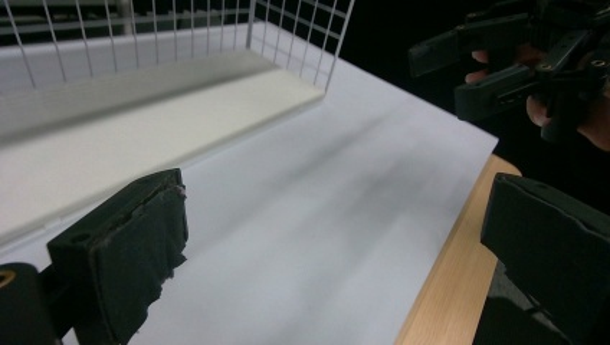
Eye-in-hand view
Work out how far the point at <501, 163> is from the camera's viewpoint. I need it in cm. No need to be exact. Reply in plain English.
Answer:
It's 48 centimeters away.
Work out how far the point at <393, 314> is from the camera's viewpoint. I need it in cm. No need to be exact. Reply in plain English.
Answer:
It's 23 centimeters away.
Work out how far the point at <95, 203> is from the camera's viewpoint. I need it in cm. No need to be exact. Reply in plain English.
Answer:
It's 23 centimeters away.
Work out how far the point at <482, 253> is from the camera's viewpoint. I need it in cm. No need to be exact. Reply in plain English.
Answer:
It's 32 centimeters away.
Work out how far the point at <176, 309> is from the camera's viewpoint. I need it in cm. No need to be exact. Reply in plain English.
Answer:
It's 19 centimeters away.
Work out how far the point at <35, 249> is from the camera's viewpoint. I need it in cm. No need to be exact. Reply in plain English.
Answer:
It's 20 centimeters away.
